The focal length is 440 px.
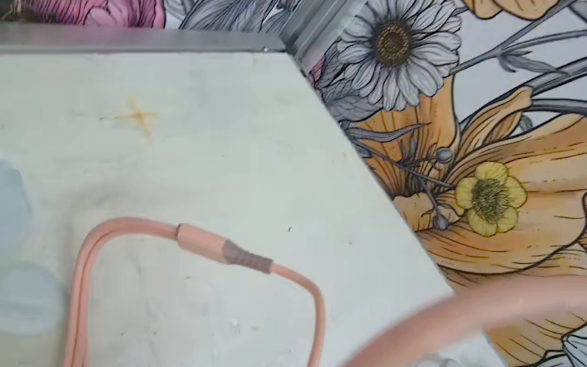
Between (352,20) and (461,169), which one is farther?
(352,20)

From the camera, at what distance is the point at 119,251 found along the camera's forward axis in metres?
0.213

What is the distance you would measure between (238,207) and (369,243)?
118 mm

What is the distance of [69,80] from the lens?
252 mm

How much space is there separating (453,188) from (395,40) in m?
0.148

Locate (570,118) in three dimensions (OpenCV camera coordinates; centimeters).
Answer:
(21.9, -4.8, 39.1)

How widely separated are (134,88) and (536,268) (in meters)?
0.373

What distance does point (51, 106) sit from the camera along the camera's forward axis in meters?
0.233

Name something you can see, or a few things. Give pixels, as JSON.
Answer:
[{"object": "salmon-pink rubbery cable", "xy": [507, 300]}]

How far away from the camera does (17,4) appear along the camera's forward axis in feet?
0.880

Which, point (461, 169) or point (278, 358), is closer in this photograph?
point (278, 358)

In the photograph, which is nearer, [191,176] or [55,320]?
[55,320]

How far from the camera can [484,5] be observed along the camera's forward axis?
1.350 ft

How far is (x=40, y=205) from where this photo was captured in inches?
7.86

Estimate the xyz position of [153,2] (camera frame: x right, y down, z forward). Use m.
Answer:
(-0.114, -0.135, 0.343)

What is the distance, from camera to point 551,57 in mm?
391

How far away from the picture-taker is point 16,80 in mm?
228

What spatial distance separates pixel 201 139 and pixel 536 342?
14.04 inches
